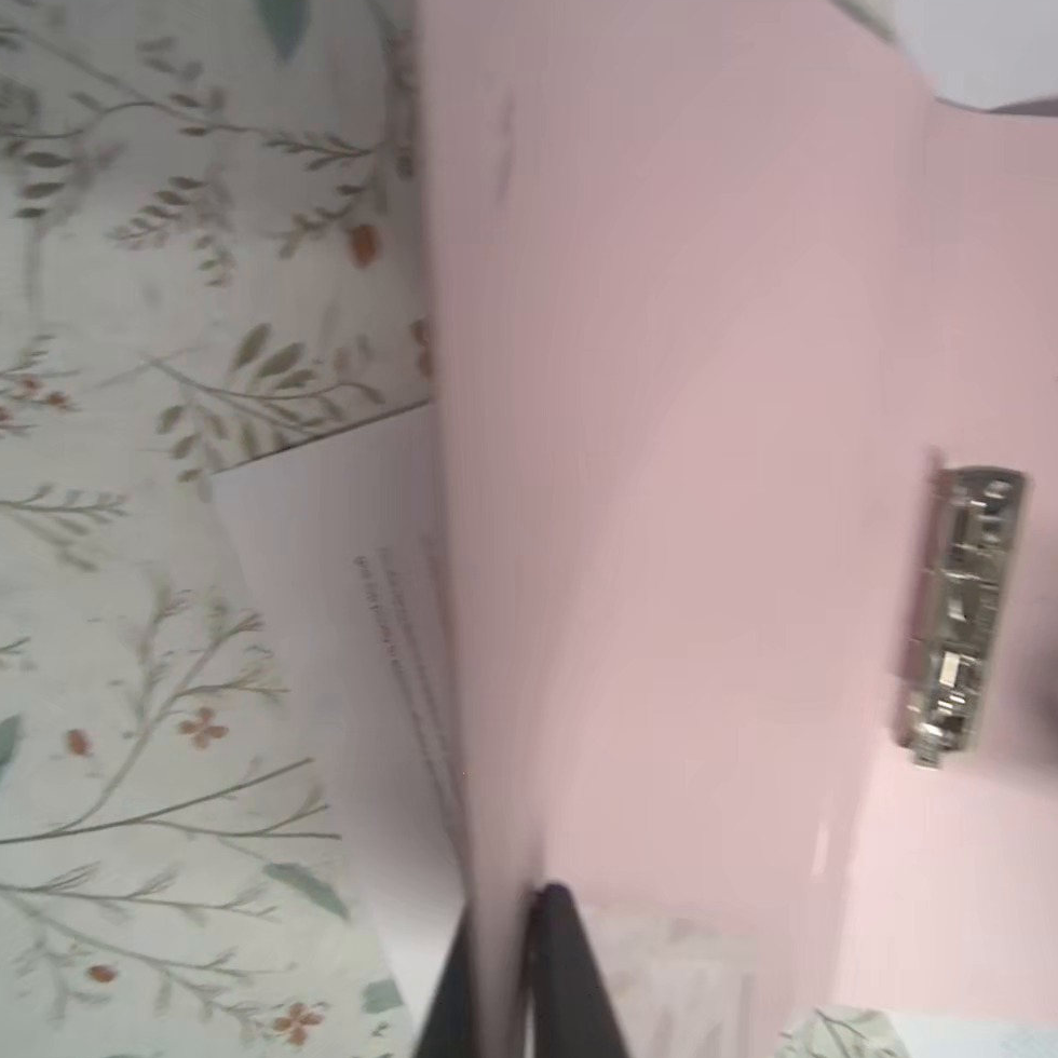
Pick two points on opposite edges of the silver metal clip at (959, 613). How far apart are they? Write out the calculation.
Real size ≈ 10.5 cm
Edges: (933, 766), (985, 467)
Size in pixels = sqrt((985 - 933)^2 + (766 - 467)^2) = 303 px
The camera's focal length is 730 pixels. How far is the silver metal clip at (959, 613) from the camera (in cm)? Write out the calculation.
Depth = focal length * real size / size in pixels = 730 * 10.5 / 303 = 25.3 cm
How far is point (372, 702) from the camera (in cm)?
22.1
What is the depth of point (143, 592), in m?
0.20
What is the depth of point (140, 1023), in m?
0.23
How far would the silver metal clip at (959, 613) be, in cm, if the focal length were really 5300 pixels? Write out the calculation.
Depth = focal length * real size / size in pixels = 5300 * 10.5 / 303 = 183.7 cm
